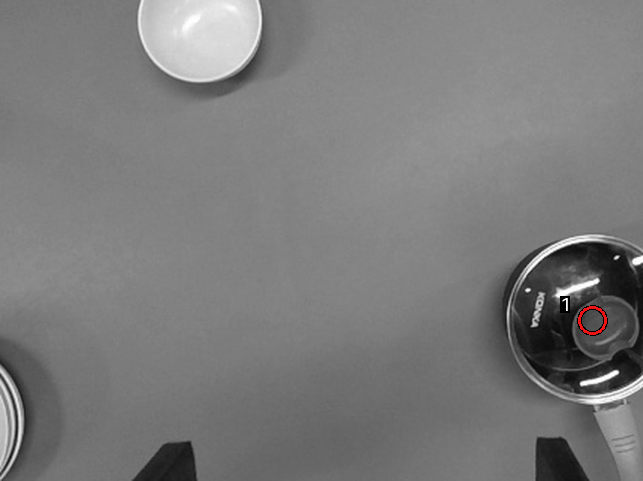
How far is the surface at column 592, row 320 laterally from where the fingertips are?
My estimate is 19.1 centimeters right.
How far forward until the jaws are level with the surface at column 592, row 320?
Approx. 37.2 centimeters.
